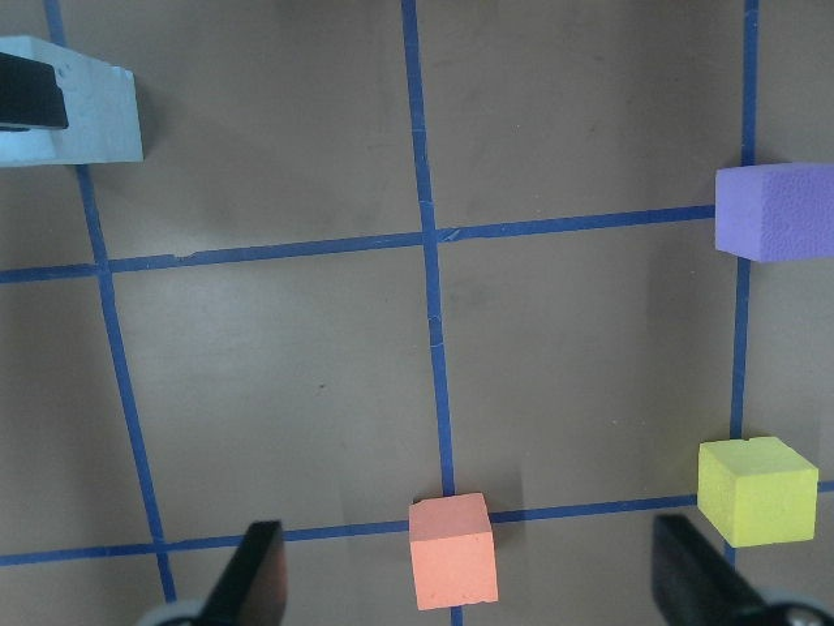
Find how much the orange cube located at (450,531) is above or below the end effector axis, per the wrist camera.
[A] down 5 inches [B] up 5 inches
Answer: A
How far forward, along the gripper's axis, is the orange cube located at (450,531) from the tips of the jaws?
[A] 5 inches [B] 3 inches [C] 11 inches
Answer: C
